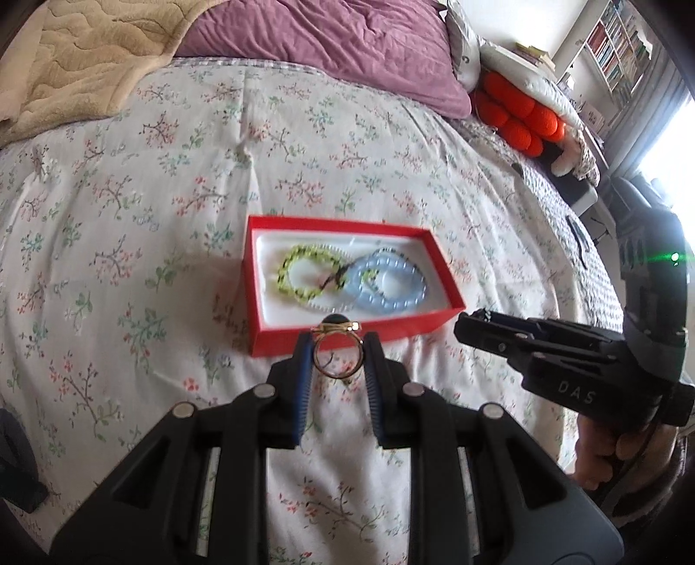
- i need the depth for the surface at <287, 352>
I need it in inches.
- 7.7in
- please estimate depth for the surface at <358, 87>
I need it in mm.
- 458mm
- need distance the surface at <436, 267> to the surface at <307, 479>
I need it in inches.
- 8.8in
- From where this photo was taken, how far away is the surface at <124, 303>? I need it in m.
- 0.165m
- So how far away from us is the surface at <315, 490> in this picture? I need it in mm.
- 151mm
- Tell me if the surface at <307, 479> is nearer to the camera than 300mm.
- Yep
